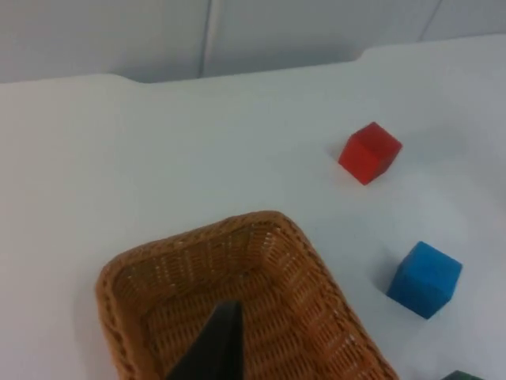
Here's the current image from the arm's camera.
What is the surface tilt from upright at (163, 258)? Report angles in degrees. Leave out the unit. 17
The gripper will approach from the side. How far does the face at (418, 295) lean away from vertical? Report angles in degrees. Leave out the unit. 2
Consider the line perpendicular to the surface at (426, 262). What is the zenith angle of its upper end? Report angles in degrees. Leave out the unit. 1
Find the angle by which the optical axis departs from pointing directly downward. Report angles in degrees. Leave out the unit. 41
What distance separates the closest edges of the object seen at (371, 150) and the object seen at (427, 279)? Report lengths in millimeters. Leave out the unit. 114
